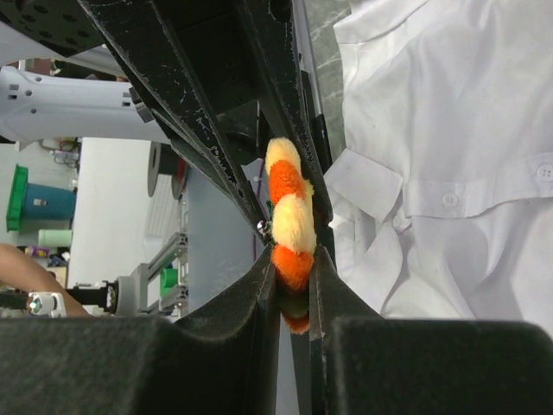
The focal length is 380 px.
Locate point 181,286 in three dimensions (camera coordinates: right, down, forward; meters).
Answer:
(-0.202, 0.171, 0.832)

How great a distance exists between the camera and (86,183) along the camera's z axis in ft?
8.76

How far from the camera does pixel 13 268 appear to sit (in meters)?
0.97

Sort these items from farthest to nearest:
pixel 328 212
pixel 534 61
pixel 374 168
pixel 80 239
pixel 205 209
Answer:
pixel 80 239, pixel 205 209, pixel 374 168, pixel 534 61, pixel 328 212

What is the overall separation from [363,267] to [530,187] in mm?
159

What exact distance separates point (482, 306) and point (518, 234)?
0.184 feet

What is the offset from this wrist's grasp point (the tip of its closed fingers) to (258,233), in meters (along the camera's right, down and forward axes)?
(-0.015, -0.008, 0.000)

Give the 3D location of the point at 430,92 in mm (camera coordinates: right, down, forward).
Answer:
(127, -95, 296)

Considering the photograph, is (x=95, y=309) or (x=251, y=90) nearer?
(x=251, y=90)

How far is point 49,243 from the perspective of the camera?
8.202ft

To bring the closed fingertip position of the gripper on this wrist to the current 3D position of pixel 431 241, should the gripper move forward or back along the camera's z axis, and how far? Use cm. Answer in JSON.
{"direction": "forward", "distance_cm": 10.9}

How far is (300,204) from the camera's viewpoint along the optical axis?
117 millimetres

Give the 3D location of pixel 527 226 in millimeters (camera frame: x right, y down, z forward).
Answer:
(169, 13, 237)

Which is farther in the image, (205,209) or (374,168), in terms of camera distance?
(205,209)

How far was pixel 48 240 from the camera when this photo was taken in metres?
2.50

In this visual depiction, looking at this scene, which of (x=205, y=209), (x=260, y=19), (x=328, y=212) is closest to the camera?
(x=260, y=19)

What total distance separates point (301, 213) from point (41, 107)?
1.220ft

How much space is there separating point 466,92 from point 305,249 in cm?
24.4

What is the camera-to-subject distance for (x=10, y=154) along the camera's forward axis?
2656mm

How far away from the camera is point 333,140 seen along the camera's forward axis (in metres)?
0.44

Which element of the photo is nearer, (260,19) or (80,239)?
(260,19)

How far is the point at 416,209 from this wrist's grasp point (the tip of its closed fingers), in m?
0.17

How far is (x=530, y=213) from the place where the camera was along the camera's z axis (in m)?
0.23

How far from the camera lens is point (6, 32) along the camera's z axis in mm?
253

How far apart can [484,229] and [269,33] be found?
0.700ft

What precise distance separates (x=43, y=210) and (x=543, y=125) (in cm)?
283.2

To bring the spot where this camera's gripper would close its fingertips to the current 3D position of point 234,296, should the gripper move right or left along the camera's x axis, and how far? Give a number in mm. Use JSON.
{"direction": "left", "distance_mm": 18}
